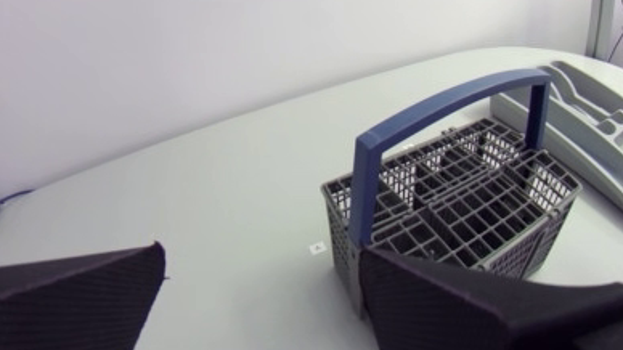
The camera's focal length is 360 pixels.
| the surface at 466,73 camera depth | 738 millimetres |
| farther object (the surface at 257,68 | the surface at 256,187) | the surface at 257,68 |
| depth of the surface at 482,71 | 741 millimetres |
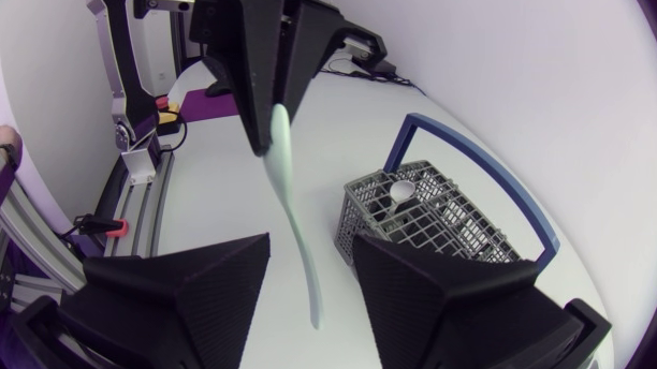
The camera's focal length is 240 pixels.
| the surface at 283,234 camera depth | 364 millimetres |
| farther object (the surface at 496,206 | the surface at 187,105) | the surface at 187,105 |
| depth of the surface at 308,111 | 670 millimetres |
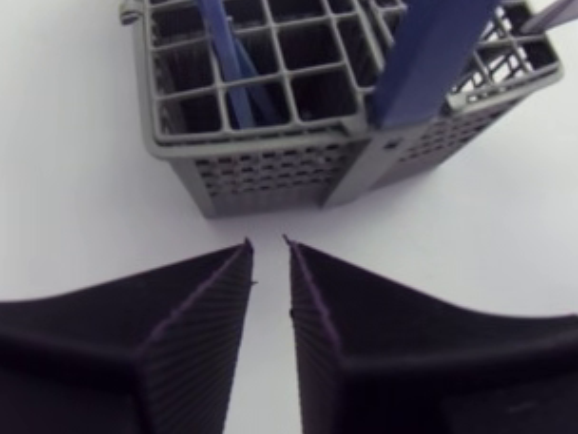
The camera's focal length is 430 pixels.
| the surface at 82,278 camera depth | 220 millimetres |
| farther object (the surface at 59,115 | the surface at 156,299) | the surface at 59,115 |
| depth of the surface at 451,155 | 231 millimetres |
